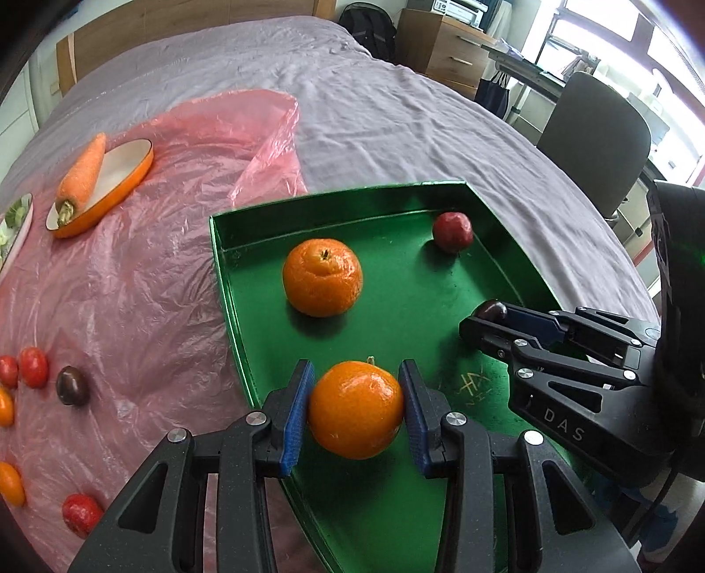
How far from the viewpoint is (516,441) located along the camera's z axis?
6.6 centimetres

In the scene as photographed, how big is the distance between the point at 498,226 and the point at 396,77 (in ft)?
1.929

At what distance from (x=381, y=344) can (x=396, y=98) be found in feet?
1.567

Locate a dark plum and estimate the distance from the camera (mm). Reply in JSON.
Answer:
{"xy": [491, 310], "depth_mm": 156}

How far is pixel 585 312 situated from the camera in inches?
5.10

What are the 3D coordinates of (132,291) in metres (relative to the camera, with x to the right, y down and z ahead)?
(-0.151, -0.004, 0.140)

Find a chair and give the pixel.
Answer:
[595, 132]

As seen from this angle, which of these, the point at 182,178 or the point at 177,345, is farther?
the point at 182,178

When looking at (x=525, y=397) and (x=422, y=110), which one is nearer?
(x=525, y=397)

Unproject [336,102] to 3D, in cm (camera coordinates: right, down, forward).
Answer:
(-2.6, -31.3, 35.2)

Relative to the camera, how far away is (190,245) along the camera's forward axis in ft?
0.544

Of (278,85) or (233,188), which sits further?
(278,85)

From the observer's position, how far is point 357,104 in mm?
356

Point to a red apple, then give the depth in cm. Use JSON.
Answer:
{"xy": [453, 232], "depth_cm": 19.1}

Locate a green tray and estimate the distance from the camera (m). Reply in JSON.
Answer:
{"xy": [229, 246], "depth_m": 0.172}

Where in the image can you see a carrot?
[81,174]

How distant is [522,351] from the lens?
0.109 meters

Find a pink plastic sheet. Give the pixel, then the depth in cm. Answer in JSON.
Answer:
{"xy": [176, 246], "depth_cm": 16.3}

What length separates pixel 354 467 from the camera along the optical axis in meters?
0.122

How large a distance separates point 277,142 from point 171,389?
0.732ft

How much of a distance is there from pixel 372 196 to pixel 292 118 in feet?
0.438

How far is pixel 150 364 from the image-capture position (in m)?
0.123

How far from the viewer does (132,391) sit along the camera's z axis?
0.112m
